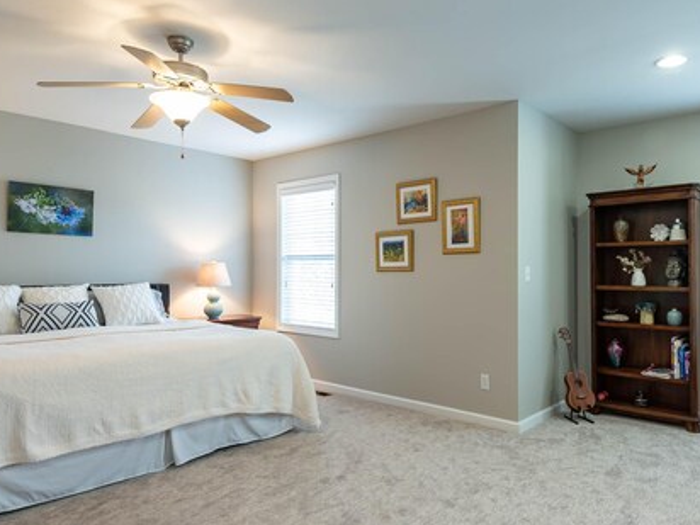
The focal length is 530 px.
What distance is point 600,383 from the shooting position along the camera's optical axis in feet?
14.0

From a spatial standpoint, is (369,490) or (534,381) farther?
(534,381)

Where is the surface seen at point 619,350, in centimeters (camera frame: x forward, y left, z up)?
(413, -222, -73)

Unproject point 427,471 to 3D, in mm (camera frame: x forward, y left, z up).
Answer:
(3067, -462, -1226)

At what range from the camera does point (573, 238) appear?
4.50 meters

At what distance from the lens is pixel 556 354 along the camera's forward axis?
13.8 feet

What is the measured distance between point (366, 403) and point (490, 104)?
8.99ft

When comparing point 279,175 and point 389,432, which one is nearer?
point 389,432

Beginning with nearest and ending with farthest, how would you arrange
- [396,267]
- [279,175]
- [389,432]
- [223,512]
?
[223,512] < [389,432] < [396,267] < [279,175]

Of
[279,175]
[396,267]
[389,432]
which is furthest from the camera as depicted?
[279,175]

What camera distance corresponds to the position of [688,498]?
2543 millimetres

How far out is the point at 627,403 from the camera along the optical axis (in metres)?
4.13

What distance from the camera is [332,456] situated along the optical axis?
3390mm

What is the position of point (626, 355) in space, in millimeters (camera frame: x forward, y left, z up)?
(4247, -2345, -793)

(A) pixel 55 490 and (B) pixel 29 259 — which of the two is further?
(B) pixel 29 259

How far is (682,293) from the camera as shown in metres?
3.93

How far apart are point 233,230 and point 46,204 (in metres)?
1.78

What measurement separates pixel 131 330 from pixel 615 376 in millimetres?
3820

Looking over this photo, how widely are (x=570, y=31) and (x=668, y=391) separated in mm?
2968

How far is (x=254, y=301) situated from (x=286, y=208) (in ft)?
3.81

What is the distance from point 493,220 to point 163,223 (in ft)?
10.7

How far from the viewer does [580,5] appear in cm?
242

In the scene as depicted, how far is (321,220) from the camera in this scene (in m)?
5.42
